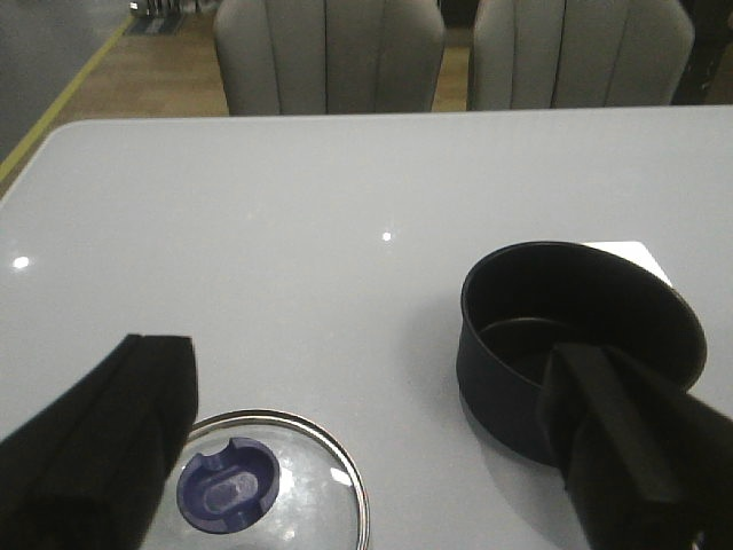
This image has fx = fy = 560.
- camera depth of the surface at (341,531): 15 inches
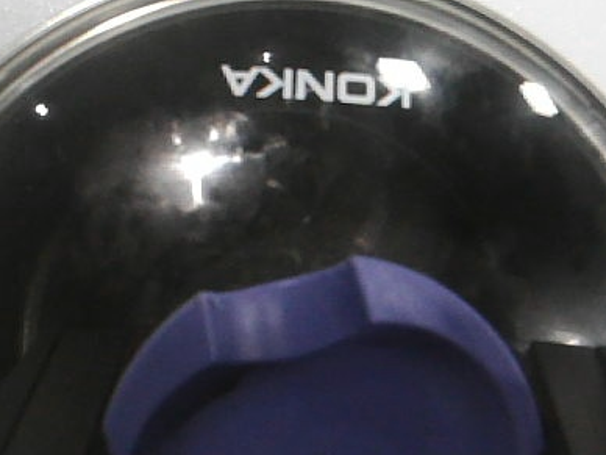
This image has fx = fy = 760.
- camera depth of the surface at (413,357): 4 inches
